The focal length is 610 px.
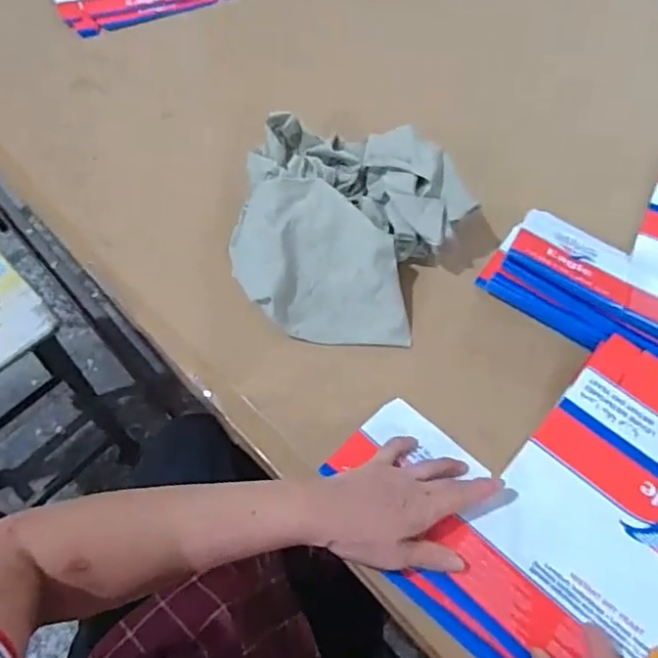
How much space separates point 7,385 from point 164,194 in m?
0.787

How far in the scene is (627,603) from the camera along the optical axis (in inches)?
18.74

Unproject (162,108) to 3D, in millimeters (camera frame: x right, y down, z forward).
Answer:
(-212, -282, 771)

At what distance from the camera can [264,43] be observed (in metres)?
0.838

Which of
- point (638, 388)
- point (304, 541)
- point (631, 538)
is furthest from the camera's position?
point (638, 388)

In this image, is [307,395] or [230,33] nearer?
[307,395]

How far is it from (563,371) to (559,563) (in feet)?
0.596

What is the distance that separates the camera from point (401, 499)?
1.506 ft

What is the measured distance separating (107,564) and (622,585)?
388mm

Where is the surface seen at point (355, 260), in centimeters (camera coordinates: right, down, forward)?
(2.5, -6.5, 57.6)

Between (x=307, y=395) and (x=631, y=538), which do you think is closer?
(x=631, y=538)

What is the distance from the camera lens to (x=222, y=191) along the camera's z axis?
0.701 m

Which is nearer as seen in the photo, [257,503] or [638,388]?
[257,503]

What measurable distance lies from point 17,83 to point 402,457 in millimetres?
684

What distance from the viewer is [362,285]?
0.578m

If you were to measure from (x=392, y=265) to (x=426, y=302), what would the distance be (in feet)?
0.237

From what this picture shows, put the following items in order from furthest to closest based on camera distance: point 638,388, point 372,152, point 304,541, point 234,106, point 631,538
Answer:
point 234,106 → point 372,152 → point 638,388 → point 631,538 → point 304,541

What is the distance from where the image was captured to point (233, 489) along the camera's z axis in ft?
1.438

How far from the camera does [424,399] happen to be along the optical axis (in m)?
0.632

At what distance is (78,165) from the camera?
2.385 feet

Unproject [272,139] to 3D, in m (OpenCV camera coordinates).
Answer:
(-0.060, -0.200, 0.640)

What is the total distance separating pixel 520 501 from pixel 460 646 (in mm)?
127

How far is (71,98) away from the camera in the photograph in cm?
78.2
